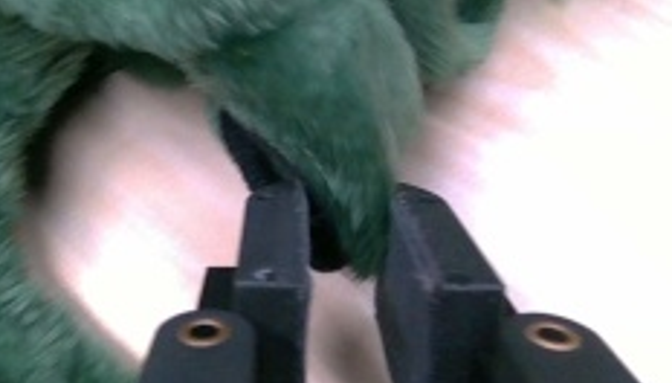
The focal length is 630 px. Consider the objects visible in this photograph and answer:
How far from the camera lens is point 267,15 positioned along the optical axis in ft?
0.260

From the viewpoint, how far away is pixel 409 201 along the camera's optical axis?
3.65 inches

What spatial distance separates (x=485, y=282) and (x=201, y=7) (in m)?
0.048

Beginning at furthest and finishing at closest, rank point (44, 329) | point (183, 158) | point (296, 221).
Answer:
point (183, 158) > point (44, 329) > point (296, 221)

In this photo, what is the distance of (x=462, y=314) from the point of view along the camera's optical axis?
7.3 centimetres

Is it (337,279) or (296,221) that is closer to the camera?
(296,221)

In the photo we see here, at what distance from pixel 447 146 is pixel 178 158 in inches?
2.42

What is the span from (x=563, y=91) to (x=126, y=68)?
0.106 meters

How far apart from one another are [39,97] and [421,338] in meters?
0.100

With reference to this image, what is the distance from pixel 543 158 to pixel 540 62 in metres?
0.027

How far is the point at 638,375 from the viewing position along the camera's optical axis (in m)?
0.121

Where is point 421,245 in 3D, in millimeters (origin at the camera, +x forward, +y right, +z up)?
(81, 11, -7)

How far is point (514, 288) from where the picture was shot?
12.9 centimetres

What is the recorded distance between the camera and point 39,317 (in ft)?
0.372

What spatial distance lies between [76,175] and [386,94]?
3.33 inches

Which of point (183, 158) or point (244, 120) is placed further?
point (183, 158)

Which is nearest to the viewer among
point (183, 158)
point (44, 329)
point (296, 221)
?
point (296, 221)

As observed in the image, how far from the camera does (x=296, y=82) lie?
83 mm

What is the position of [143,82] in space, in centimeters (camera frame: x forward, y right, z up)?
(15.4, -4.8, 2.7)

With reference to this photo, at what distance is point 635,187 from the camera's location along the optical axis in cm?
14.0

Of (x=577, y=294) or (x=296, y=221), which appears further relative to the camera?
(x=577, y=294)

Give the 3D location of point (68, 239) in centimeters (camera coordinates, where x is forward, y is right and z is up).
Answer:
(13.4, -5.9, -1.1)

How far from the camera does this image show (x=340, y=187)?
3.56 inches
